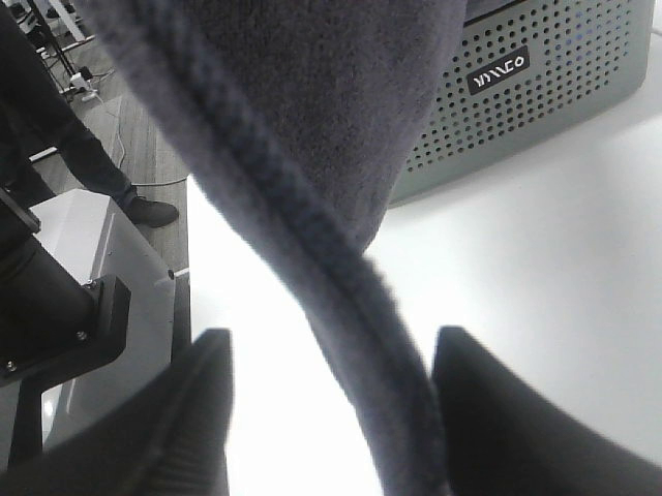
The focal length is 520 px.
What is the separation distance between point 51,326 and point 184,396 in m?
0.444

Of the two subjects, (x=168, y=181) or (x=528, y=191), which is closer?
(x=528, y=191)

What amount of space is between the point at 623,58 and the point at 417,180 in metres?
0.214

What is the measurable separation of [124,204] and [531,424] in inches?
75.47

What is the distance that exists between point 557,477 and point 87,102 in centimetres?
334.7

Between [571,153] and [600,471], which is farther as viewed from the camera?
[571,153]

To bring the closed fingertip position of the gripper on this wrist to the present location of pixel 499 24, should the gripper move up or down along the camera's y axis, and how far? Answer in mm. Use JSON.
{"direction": "up", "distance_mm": 199}

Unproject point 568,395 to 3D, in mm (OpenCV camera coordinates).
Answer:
(152, 106, 336)

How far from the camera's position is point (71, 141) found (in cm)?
165.9

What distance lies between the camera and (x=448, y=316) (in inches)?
16.12

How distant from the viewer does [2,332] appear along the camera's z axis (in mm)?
441

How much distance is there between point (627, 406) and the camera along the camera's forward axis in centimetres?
31.9

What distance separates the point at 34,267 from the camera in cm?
44.7

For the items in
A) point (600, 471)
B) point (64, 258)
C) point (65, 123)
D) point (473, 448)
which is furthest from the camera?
point (65, 123)

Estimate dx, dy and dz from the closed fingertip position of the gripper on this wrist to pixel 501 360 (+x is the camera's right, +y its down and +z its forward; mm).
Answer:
(120, 61, 249)

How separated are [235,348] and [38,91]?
1.424 meters

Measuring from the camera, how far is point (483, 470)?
87mm

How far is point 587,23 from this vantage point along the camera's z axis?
0.445 m

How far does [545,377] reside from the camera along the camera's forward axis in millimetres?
349

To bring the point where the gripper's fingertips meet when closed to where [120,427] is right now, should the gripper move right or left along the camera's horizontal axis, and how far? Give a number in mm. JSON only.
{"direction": "left", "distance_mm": 31}

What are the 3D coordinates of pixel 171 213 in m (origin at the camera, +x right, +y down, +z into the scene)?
(-0.561, -0.059, 1.818)

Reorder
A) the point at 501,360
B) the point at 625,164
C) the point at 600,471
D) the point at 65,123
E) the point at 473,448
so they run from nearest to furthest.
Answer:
the point at 600,471, the point at 473,448, the point at 501,360, the point at 625,164, the point at 65,123

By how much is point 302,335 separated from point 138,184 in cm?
184.4

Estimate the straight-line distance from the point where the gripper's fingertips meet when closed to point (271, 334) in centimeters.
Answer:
34.6

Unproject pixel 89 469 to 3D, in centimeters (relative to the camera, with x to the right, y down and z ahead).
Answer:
(-3.0, 3.0, 6.5)

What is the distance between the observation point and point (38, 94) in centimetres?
153.9
